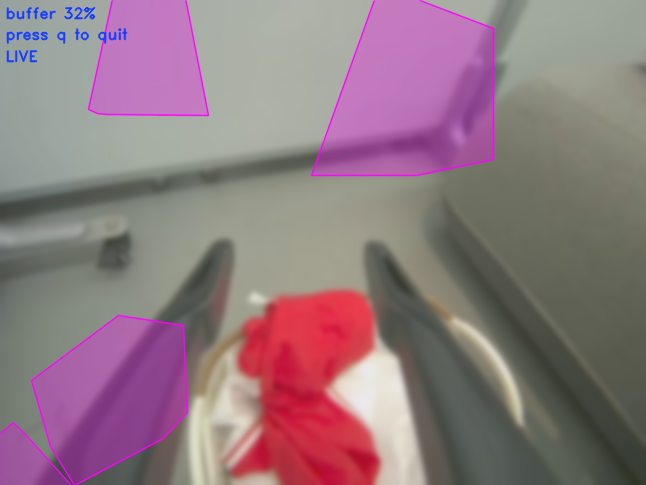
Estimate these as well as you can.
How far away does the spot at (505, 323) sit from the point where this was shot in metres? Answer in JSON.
{"estimate_m": 0.579}
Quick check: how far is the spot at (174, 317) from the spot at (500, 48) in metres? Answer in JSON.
{"estimate_m": 0.864}
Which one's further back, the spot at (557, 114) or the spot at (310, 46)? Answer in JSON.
{"estimate": "spot at (310, 46)"}
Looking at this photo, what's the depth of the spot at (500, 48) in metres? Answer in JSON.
{"estimate_m": 0.700}
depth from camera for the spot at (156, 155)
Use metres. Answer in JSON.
{"estimate_m": 0.568}
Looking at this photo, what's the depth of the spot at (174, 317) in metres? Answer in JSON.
{"estimate_m": 0.073}
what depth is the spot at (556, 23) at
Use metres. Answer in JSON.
{"estimate_m": 0.705}
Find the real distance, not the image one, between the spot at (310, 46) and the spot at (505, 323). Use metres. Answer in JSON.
{"estimate_m": 0.569}
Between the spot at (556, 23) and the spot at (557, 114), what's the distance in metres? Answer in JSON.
{"estimate_m": 0.480}
